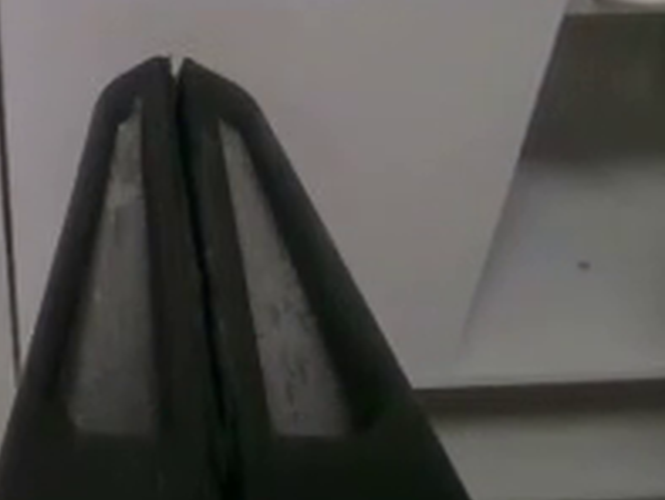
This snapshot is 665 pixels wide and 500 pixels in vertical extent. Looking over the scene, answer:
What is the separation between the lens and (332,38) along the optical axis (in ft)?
1.480

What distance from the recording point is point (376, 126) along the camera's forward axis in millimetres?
491

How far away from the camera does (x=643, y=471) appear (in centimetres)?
76.7

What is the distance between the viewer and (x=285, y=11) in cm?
43.5

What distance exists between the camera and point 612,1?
539 mm

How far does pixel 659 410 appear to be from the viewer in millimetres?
790

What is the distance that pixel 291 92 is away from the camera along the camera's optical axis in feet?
1.528

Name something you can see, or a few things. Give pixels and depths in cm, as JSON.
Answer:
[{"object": "bottom shelf", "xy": [629, 268], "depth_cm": 71.9}]

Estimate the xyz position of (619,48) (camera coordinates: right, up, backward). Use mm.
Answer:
(189, 138, -807)

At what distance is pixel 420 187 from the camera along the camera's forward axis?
0.525 m
